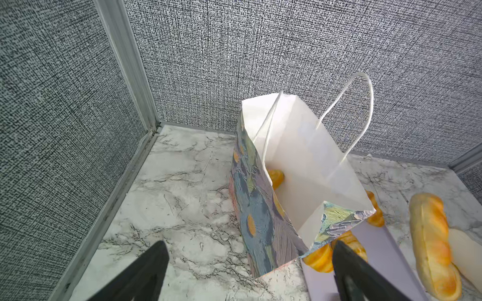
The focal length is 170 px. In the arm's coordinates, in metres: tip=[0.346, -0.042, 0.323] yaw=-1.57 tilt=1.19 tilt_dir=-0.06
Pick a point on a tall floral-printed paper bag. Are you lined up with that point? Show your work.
Tall floral-printed paper bag: pixel (327, 182)
Spot straight below the gripper: (223, 294)
Error right in the picture: about 0.141 m
Error up in the picture: about 0.116 m
Picture right, in the arm's axes = (cos(yaw), sin(yaw)) = (cos(-1.57), sin(-1.57)) = (0.001, -1.000)
Picture up, in the arm's axes = (-sin(yaw), cos(yaw)) = (1.000, 0.001)
Move = error right * picture right + error up * picture up = 0.141 * (0.001, -1.000) + 0.116 * (1.000, 0.001) = (0.116, -0.141) m
Target = tip + move = (0.346, -0.042) + (0.116, -0.141) = (0.462, -0.183) m
Length of the move = sqrt(0.116^2 + (-0.141)^2) = 0.183 m
Lined up (within 0.02 m)? 0.183 >= 0.02, so no
